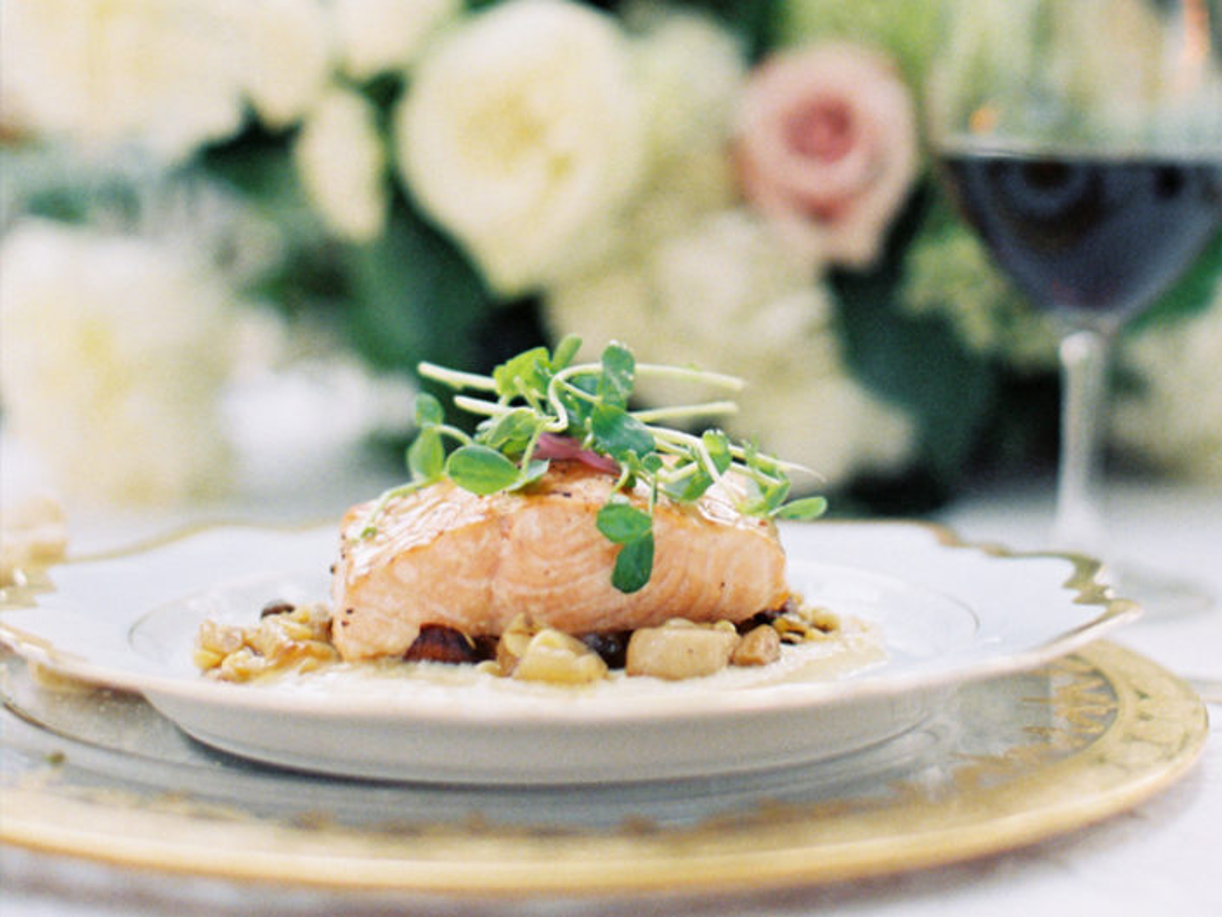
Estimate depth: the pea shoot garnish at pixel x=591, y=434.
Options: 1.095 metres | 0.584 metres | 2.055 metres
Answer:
0.584 metres
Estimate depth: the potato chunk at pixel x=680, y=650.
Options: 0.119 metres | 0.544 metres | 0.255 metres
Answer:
0.544 metres
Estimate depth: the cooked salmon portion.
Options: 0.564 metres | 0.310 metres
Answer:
0.564 metres
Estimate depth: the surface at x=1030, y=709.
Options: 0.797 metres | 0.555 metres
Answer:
0.555 metres
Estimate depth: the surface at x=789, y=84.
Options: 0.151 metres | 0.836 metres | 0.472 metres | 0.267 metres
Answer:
0.836 metres
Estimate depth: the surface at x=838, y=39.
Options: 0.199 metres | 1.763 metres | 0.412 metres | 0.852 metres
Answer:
0.852 metres
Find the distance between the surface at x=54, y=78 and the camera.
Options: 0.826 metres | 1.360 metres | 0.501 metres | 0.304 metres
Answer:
0.826 metres
